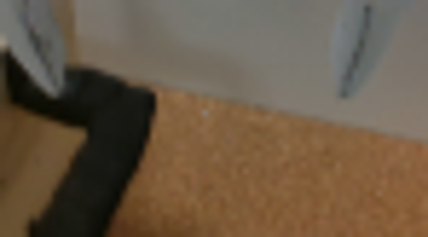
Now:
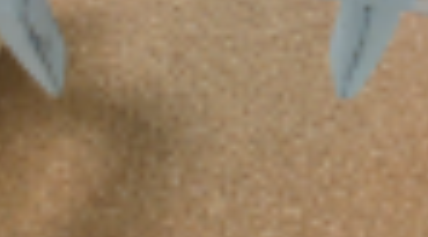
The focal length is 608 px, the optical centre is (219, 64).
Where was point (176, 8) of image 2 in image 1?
[201, 136]
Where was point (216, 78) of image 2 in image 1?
[239, 206]
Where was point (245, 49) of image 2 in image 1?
[262, 176]
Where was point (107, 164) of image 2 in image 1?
out of view
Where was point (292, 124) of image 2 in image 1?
out of view
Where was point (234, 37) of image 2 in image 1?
[251, 164]
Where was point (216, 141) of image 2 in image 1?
out of view
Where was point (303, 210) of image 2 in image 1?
out of view
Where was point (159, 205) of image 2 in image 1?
out of view
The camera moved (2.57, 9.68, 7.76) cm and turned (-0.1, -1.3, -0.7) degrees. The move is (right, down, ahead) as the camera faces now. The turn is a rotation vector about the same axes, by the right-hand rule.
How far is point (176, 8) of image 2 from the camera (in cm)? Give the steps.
In image 1: (201, 136)
Lens distortion: small
Corrected for the turn = (201, 136) rotated by (0.1, 1.3, 0.7) degrees = (214, 135)
Disparity in y = 135 - 8 = 127 px
Pixels from centre = 135 - 64 = 71 px
Depth = (focal length * move down - pixels from centre * move ahead) / disparity = (608 * 9.68 - 71 * 7.76) / 127 = (5885.44 - 550.96) / 127 = 5334.48 / 127 = 42.0 cm
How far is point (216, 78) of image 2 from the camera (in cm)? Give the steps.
In image 1: (239, 206)
Lens distortion: small
Corrected for the turn = (239, 206) rotated by (0.1, 1.3, 0.7) degrees = (251, 205)
Disparity in y = 205 - 78 = 127 px
Pixels from centre = 205 - 64 = 141 px
Depth = (focal length * move down - pixels from centre * move ahead) / disparity = (608 * 9.68 - 141 * 7.76) / 127 = (5885.44 - 1094.16) / 127 = 4791.28 / 127 = 37.7 cm
